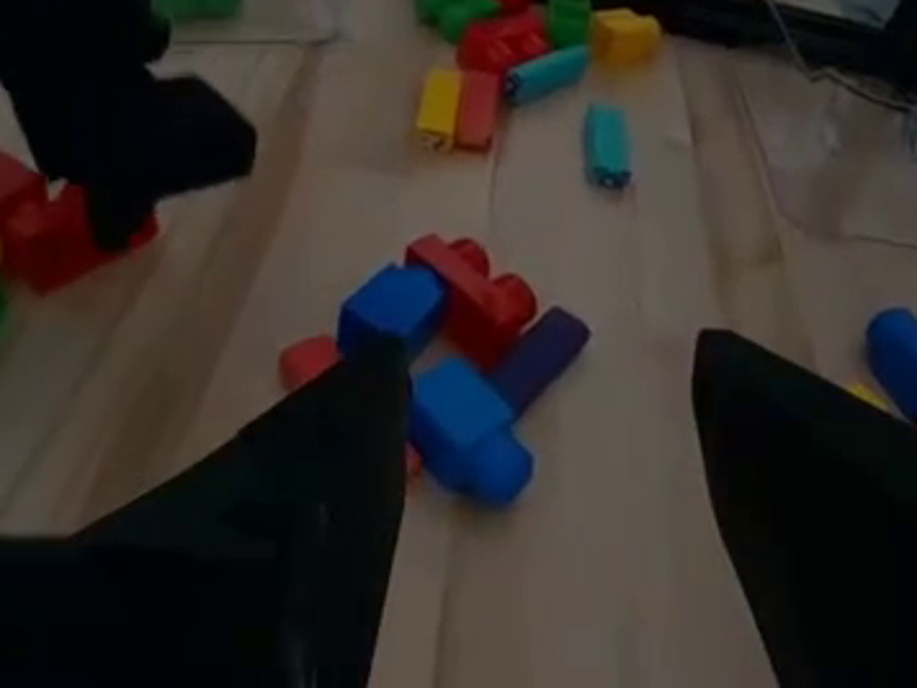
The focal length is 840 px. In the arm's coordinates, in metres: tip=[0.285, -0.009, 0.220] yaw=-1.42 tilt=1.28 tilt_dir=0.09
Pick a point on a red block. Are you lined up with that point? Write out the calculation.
Red block: pixel (45, 238)
Where the gripper would land if lowered straight down: below the image
Gap right in the image ≈ -0.176 m
Gap up in the image ≈ 0.218 m
Image right, in the arm's axes = (cos(yaw), sin(yaw)) = (cos(-1.42), sin(-1.42)) = (0.150, -0.989)
Image up, in the arm's axes = (-sin(yaw), cos(yaw)) = (0.989, 0.150)
Move = gap right × image right + gap up × image up = -0.176 × (0.150, -0.989) + 0.218 × (0.989, 0.150) = (0.189, 0.207) m
New position = tip + move = (0.285, -0.009) + (0.189, 0.207) = (0.474, 0.198) m
Length of the move = √(0.189² + 0.207²) = 0.280 m
Lined up (within 0.02 m)? 0.280 ≥ 0.02, so no
